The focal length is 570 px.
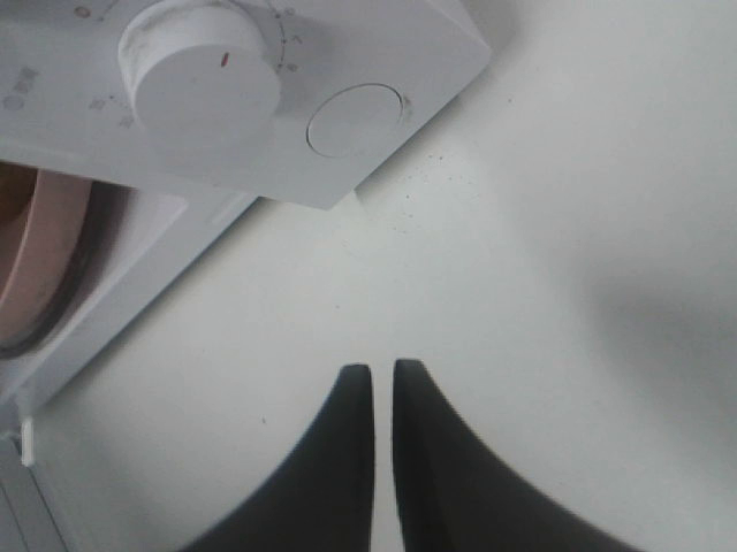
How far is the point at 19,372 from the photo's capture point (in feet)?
1.127

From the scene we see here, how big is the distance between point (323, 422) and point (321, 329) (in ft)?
0.529

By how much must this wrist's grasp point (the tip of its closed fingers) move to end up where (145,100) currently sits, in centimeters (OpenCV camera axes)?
(-5.4, -6.8, 1.8)

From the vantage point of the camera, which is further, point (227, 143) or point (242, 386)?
point (242, 386)

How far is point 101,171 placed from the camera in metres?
0.176

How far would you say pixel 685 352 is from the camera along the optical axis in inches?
6.47

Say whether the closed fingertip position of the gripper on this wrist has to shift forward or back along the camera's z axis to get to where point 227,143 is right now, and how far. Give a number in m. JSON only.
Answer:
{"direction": "forward", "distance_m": 0.039}

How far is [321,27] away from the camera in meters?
0.156

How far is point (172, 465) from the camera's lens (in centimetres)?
30.5

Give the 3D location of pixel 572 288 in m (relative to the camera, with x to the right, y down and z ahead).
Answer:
(0.066, 0.011, 0.187)

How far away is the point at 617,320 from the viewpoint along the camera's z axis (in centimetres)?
17.7

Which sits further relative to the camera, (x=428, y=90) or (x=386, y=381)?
(x=428, y=90)

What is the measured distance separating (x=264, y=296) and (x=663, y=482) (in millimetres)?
182

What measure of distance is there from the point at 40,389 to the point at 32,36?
0.296 m

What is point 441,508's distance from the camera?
2.72 inches

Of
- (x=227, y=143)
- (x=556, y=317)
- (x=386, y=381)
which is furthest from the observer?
(x=556, y=317)

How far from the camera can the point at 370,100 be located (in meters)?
0.186

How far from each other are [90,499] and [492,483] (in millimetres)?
351

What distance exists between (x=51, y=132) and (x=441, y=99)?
12.1 centimetres

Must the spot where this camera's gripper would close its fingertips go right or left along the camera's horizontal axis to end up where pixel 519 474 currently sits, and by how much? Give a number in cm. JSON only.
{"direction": "right", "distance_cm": 4.8}

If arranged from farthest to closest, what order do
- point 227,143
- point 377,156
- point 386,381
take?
point 377,156
point 227,143
point 386,381

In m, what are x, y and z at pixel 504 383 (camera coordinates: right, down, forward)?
(0.046, 0.044, 0.196)

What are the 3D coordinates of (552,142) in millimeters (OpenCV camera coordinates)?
(63, -39, 199)

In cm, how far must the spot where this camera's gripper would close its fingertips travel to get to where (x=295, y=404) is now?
14.2

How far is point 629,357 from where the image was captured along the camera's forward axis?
0.569 ft

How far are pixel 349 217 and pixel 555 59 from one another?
0.103 m
